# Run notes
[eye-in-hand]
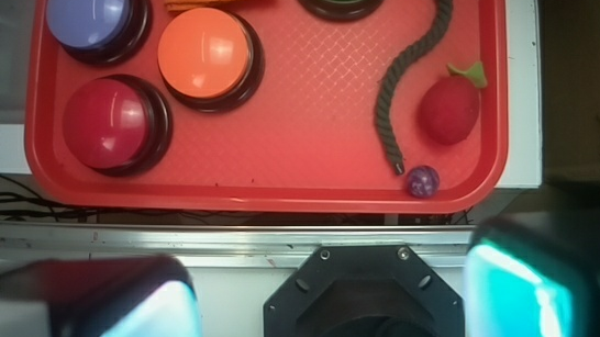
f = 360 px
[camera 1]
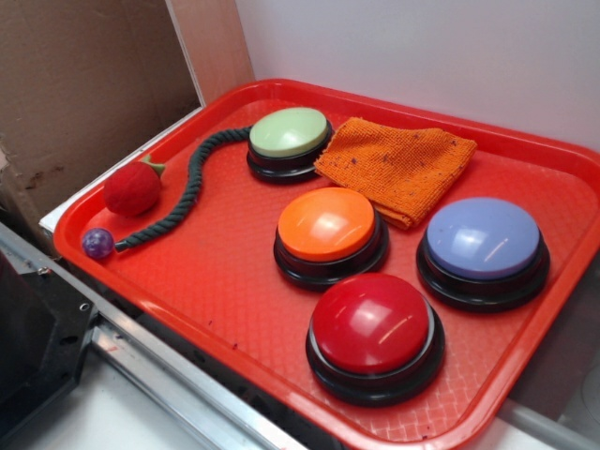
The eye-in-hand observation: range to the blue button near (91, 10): 269 mm
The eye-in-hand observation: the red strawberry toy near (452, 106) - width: 41 mm
